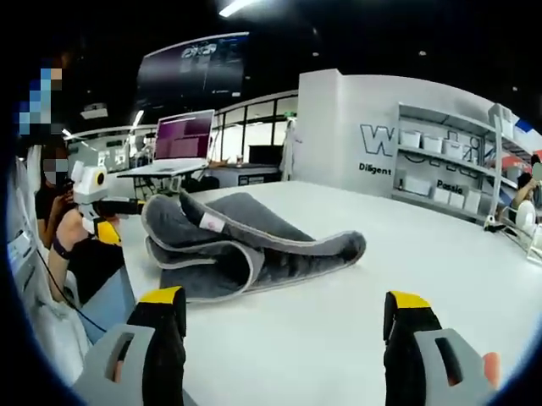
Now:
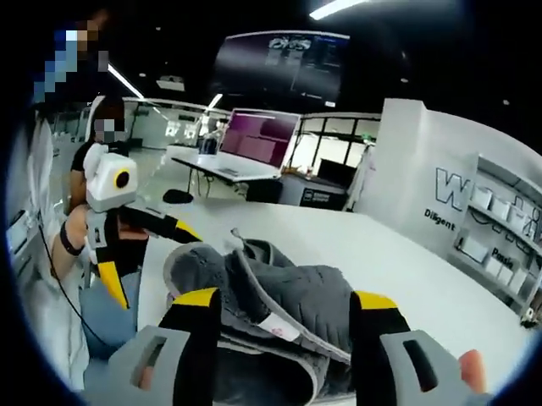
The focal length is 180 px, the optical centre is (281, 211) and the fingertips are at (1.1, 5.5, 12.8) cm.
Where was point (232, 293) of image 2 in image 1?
[183, 215]
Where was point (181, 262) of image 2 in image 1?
[151, 206]
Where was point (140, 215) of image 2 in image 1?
[112, 204]
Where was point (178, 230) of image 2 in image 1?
[140, 205]
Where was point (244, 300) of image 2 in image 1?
[190, 215]
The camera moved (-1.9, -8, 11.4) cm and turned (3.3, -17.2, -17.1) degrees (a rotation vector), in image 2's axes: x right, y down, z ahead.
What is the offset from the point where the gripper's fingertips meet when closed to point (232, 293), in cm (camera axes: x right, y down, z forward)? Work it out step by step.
In image 1: (183, 215)
Lens distortion: too large to triangulate
Depth by eye: about 13.9 cm
Right of the camera: about -4.2 cm
Down from the camera: about 7.0 cm
From the fingertips = (right, down, depth) - fingertips = (-4.2, 7.0, 13.9) - (1.1, 5.5, 12.8) = (-5.3, 1.5, 1.1) cm
If I closed now, would that point be between the fingertips? no
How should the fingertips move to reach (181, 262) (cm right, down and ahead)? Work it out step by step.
In image 1: (151, 206)
Lens distortion: too large to triangulate
Depth by eye: about 13.5 cm
Right of the camera: about -8.7 cm
Down from the camera: about 4.5 cm
From the fingertips = (right, down, depth) - fingertips = (-8.7, 4.5, 13.5) - (1.1, 5.5, 12.8) = (-9.8, -1.0, 0.7) cm
If I closed now, would that point be between the fingertips? no
